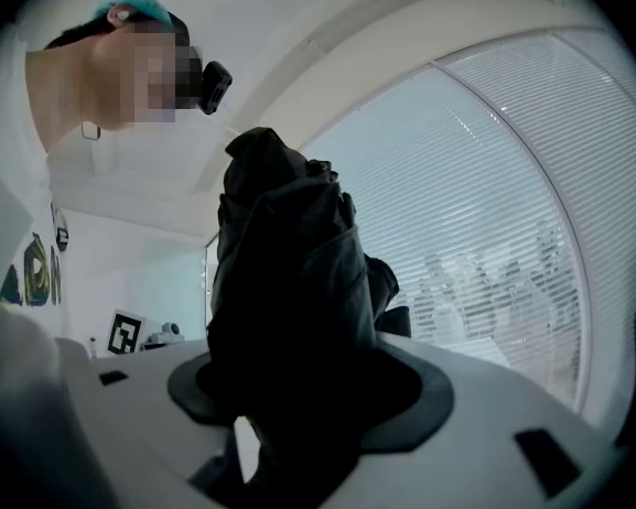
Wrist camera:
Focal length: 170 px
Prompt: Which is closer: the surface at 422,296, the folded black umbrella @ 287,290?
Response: The folded black umbrella @ 287,290.

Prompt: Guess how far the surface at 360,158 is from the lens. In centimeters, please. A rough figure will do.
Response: Around 79 centimeters.

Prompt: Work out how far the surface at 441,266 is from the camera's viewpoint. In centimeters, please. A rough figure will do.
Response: Around 50 centimeters.

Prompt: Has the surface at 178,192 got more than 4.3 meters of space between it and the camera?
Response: No.

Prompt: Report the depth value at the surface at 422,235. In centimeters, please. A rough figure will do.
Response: Around 56 centimeters.

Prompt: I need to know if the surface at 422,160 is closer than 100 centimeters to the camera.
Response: Yes.

